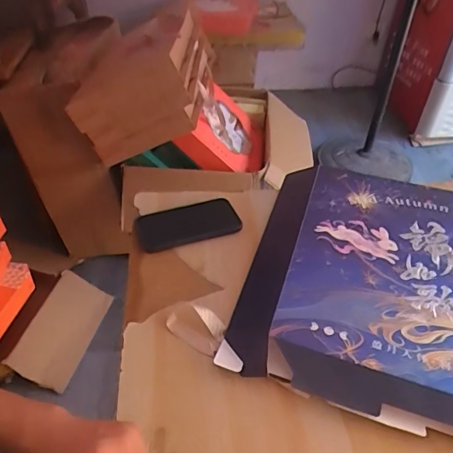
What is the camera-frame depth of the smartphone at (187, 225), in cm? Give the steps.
Edges: (135, 238), (236, 213)
True size across the view ≈ 16.3 cm
Size in pixels = √((236 − 135)² + (238 − 213)²) = 104 px
Focal length ≈ 440 px
Depth = focal length × true size / size in pixels = 440 × 16.3 / 104 = 69.0 cm
